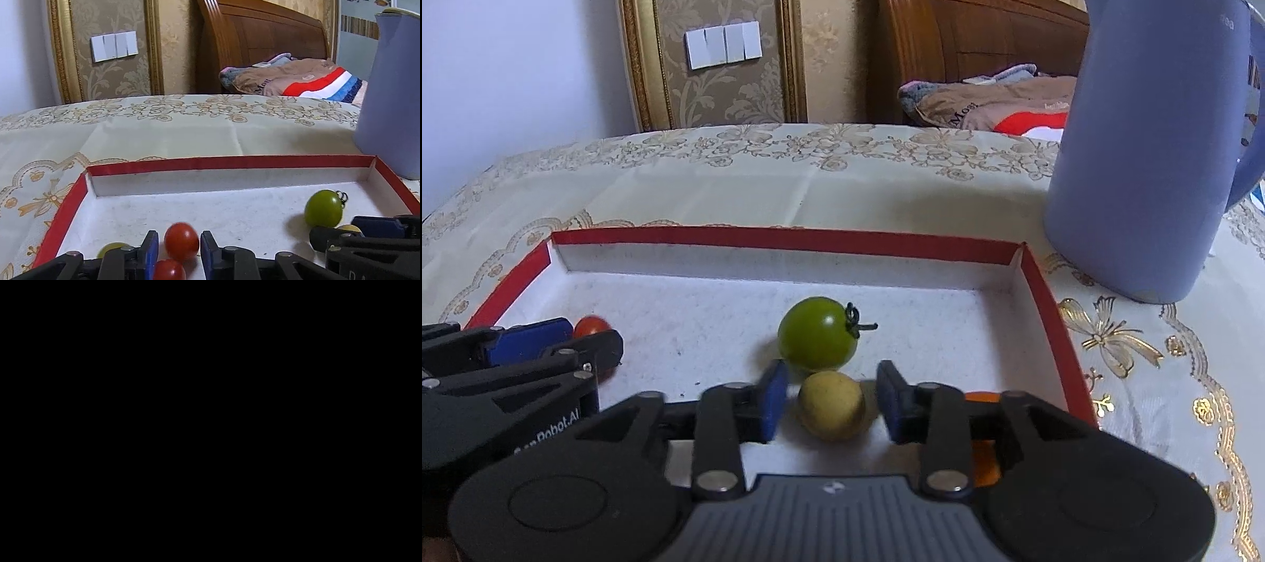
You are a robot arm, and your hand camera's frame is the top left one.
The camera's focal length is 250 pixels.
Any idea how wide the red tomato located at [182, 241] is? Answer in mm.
23
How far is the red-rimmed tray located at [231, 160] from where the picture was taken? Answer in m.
0.225
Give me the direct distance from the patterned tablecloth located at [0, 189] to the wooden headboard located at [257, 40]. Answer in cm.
137.0
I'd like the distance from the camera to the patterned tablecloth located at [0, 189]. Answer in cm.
25.7
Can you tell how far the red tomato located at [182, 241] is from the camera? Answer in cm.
15.3
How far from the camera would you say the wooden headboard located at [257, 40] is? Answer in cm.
117.0
